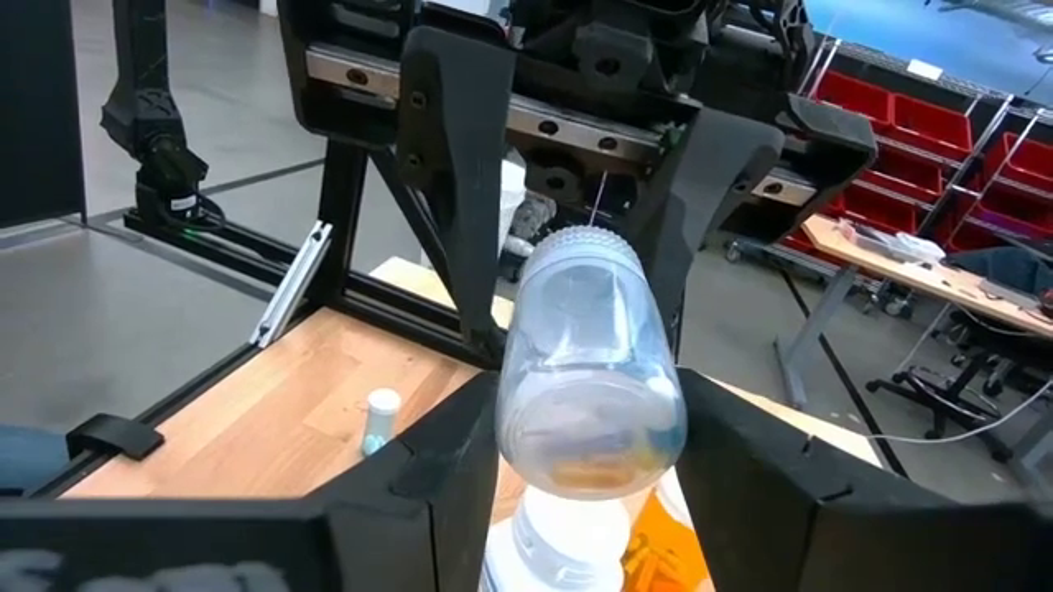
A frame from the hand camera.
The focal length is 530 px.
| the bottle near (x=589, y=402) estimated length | 5.9 cm |
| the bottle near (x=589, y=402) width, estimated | 3.0 cm |
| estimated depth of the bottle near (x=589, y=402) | 8.7 cm |
